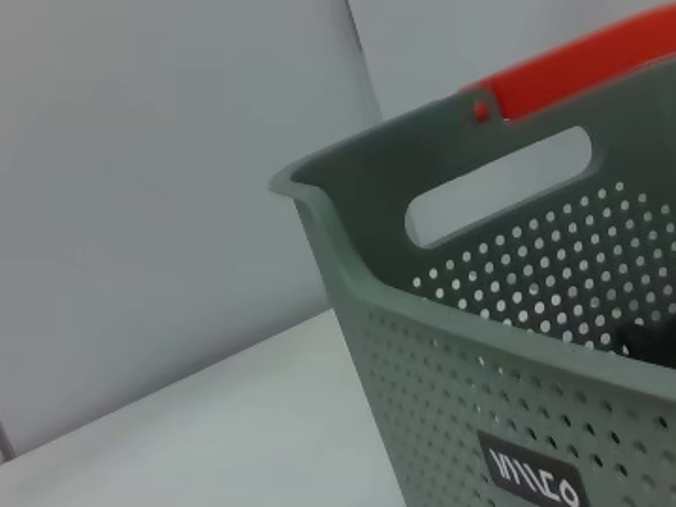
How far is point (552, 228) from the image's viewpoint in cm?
57.0

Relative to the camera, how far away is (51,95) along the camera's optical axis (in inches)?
32.58

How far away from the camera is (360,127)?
0.932 meters

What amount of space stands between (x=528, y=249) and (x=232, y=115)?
0.379 metres

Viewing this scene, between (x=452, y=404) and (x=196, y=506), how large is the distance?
1.009 ft

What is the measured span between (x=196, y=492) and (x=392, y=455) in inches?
8.92

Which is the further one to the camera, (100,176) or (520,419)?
(100,176)

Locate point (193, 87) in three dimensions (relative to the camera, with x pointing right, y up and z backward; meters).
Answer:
(-0.111, 0.127, -0.868)

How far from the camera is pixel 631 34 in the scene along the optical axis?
571mm

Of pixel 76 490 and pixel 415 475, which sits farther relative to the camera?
pixel 76 490

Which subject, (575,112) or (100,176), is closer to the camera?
(575,112)

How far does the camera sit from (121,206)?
33.94 inches

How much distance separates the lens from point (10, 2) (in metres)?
0.805

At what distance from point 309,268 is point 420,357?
1.719 feet

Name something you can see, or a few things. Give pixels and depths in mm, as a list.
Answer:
- bin (597, 377): 303 mm

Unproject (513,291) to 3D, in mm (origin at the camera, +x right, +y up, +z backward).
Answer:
(86, -19, -565)

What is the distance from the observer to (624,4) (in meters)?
0.653

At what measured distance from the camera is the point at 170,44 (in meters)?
0.856
